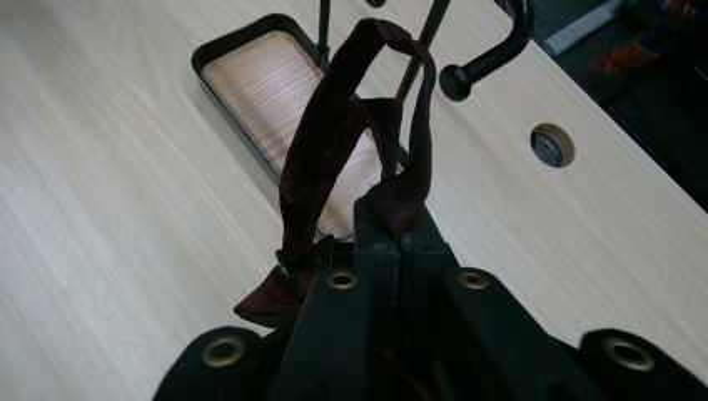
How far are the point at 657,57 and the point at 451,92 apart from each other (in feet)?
4.366

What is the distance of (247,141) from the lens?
11.64 inches

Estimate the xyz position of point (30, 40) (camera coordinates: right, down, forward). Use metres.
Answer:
(-0.274, -0.135, 0.307)

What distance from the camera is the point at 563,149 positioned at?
1.249 feet

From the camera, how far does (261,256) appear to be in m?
0.282

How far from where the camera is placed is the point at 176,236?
277mm

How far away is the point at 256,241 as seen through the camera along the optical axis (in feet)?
0.936

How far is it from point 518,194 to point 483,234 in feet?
0.187

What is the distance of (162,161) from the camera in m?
0.293

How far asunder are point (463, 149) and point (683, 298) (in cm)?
24.6

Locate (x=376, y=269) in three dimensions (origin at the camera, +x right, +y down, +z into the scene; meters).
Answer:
(0.005, 0.016, 0.082)

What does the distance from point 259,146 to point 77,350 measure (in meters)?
0.191

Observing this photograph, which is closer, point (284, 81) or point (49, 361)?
point (49, 361)

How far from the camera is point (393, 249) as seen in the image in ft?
0.270

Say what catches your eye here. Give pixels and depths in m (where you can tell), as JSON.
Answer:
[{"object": "tray", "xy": [252, 79], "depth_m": 0.320}, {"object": "dark red bow tie", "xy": [324, 157]}]

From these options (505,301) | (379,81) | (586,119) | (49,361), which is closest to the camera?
(505,301)

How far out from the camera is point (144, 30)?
1.074 ft

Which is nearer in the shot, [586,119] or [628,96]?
[586,119]
